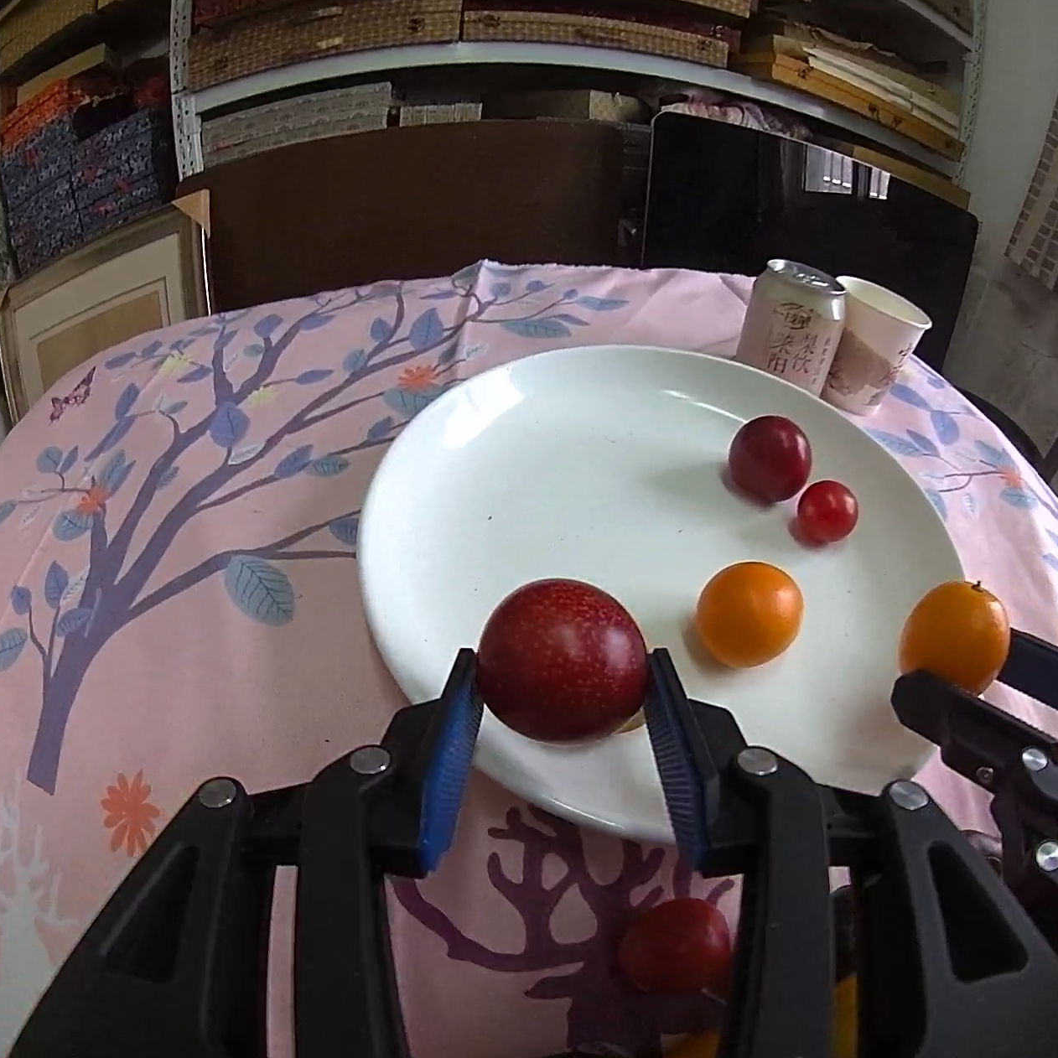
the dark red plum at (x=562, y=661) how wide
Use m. 0.037 m
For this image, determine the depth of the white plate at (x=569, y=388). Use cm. 27.1 cm
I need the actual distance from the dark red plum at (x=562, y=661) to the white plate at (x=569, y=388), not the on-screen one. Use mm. 199 mm
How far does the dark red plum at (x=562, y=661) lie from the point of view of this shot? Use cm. 10.2 cm
